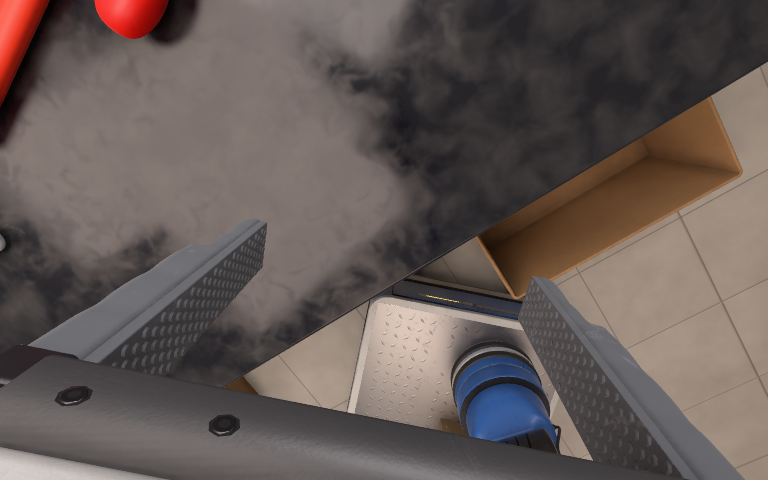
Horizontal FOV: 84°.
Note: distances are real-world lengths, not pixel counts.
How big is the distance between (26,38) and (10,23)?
1.7cm

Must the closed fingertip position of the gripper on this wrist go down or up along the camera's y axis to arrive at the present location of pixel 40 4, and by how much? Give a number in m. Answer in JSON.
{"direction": "up", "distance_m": 0.242}

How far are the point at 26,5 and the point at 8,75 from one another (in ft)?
0.247

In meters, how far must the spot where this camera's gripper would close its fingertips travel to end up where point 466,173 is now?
0.278

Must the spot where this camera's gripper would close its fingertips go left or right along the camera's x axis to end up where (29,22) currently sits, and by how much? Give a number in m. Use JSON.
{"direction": "left", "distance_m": 0.349}

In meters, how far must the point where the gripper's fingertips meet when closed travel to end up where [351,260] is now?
0.289

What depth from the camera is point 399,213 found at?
1.555 feet

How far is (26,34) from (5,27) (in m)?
0.016

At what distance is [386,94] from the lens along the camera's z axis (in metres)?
0.437

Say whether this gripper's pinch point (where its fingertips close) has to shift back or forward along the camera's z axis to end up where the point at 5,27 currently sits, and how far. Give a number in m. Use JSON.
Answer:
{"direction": "forward", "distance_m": 0.196}

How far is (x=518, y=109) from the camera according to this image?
1.430 feet

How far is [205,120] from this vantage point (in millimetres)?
452

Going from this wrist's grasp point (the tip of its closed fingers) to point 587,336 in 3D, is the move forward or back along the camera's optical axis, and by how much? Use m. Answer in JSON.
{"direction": "back", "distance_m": 0.058}

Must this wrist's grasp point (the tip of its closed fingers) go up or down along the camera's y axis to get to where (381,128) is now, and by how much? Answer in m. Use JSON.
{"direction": "up", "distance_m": 0.133}

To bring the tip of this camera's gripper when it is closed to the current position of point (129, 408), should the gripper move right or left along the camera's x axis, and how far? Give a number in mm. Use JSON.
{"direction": "left", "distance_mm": 45}

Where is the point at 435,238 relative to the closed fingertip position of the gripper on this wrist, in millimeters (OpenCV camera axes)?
(53, -17, 274)

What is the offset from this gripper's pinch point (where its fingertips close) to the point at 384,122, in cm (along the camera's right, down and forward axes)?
(-0.5, -13.8, 23.7)

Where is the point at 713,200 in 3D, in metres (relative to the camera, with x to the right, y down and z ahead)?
(0.938, -0.112, 1.208)

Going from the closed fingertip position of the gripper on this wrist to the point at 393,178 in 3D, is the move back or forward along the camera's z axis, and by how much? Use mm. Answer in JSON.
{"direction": "forward", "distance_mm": 255}

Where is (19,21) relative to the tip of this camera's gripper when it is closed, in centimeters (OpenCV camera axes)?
(-35.4, -22.4, 19.8)
